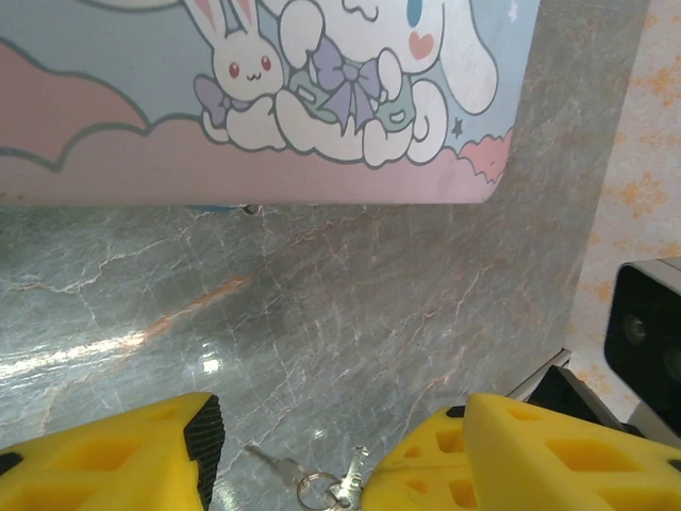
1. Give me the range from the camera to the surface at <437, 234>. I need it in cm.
About 27.3 centimeters
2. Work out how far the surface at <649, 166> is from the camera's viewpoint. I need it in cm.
About 54.1 centimeters
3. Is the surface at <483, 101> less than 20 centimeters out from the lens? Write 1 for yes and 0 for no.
1
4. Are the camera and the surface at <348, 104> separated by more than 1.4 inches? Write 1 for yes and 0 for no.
1
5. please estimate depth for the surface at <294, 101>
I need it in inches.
About 3.1 inches
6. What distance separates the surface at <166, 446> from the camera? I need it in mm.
About 67 millimeters
